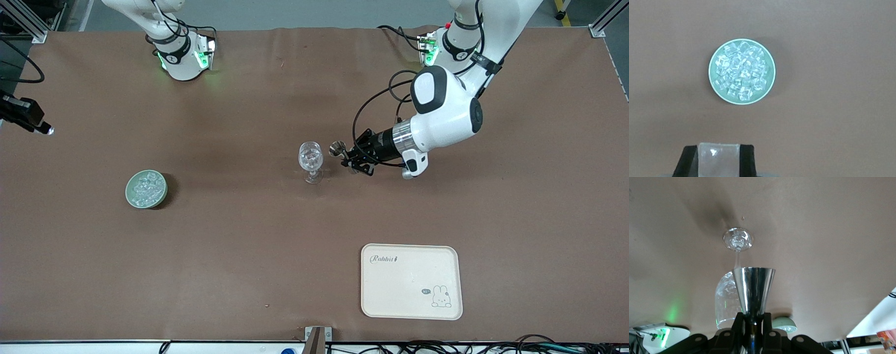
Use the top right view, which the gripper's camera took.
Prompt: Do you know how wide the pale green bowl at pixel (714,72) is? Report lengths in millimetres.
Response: 136 mm

